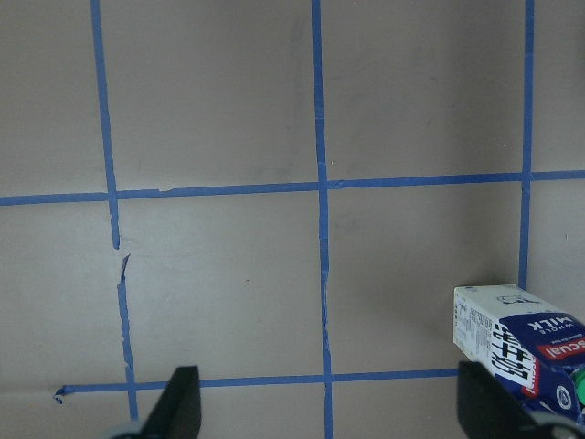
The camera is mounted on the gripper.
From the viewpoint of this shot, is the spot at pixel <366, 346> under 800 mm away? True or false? True.
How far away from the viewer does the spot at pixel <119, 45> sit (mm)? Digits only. 468
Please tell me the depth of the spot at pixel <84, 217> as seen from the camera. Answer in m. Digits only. 0.496
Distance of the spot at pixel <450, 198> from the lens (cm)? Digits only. 49.7
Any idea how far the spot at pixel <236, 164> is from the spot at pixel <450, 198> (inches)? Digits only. 9.9
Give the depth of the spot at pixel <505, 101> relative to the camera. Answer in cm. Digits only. 48.1
